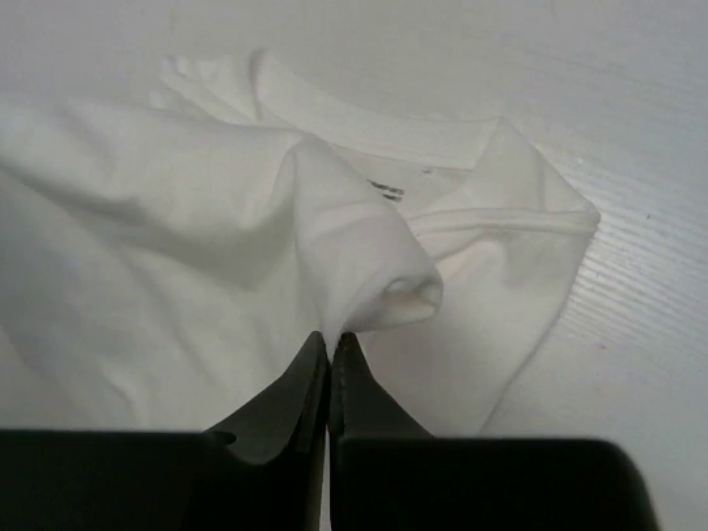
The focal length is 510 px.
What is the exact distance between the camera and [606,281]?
9.93 inches

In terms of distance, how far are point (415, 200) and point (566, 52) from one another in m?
0.109

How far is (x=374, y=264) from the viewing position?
5.65 inches

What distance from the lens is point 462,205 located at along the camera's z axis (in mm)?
276

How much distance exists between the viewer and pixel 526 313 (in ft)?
0.858

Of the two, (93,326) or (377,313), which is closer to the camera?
(377,313)

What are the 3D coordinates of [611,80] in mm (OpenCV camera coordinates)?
(131, -94, 262)

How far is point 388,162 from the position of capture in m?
0.295

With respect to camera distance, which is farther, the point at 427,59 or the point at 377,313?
the point at 427,59

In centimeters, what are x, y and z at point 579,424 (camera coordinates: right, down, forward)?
(11.2, 7.9, 24.9)

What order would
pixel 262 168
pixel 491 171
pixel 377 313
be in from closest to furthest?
pixel 377 313, pixel 262 168, pixel 491 171

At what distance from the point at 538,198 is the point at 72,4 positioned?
362 millimetres

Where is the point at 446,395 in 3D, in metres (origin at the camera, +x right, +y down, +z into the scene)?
(0.049, 0.069, 0.270)

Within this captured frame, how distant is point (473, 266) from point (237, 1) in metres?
0.231

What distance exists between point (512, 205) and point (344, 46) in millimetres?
140

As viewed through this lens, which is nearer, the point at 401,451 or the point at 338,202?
the point at 401,451

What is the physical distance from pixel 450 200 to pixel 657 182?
0.331 feet

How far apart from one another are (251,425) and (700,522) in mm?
249

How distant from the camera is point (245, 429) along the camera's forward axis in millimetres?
77

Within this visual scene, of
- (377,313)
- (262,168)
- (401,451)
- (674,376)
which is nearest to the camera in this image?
(401,451)

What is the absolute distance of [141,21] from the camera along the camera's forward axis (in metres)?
0.362

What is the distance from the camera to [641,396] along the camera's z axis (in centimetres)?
24.2

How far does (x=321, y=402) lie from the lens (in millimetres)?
92
